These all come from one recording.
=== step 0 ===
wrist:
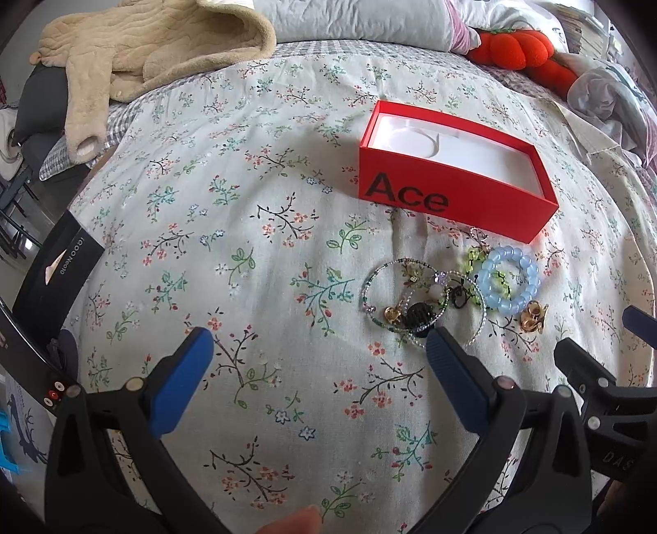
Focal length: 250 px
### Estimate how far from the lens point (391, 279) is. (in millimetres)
It's 185 millimetres away.

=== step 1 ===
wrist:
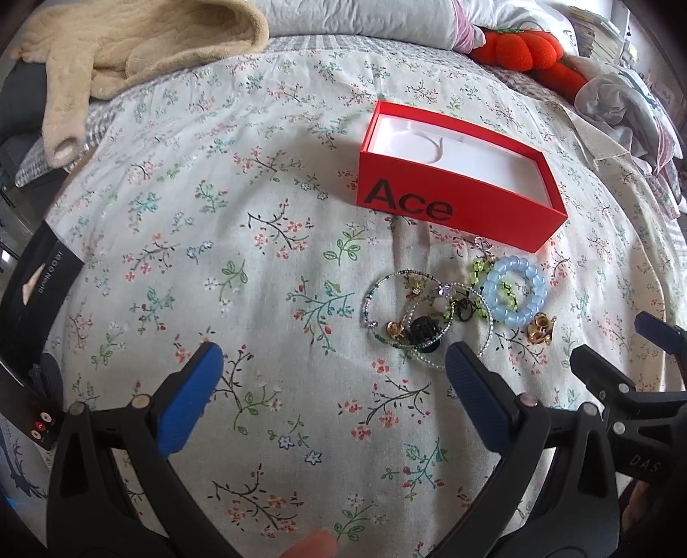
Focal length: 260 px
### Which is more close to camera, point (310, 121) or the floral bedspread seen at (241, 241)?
The floral bedspread seen at (241, 241), I think.

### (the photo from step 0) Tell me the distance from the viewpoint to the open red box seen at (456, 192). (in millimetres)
Roughly 173 millimetres.

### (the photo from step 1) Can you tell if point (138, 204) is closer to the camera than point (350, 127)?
yes

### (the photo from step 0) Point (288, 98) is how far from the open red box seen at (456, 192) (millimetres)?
They're about 337 millimetres apart.

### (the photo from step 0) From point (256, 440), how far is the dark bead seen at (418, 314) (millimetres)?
Around 134 millimetres.

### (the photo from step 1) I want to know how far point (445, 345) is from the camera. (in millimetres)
I'd estimate 163 millimetres.

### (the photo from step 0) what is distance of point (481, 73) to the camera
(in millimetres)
Roughly 373 millimetres.

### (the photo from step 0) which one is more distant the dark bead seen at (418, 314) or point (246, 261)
My answer is point (246, 261).

